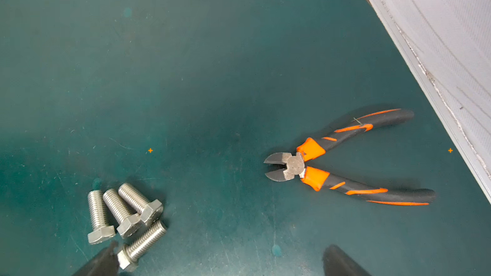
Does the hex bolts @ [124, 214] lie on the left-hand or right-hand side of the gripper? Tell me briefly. Left.
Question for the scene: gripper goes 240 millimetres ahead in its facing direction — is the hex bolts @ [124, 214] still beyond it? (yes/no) no
